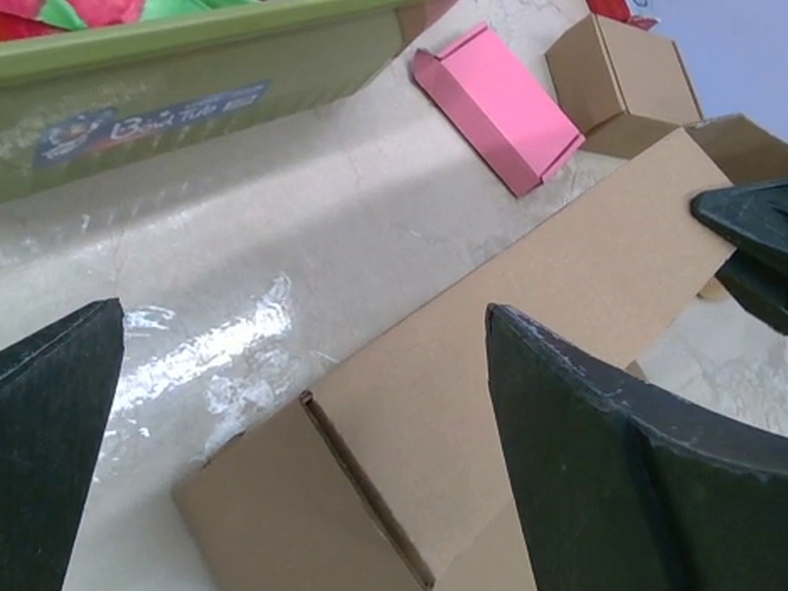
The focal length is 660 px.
Which side of the frame, left or right, is free of the cardboard rectangle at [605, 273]? -> left
Would the cardboard rectangle mostly fit inside a crop of the image's right half? -> yes
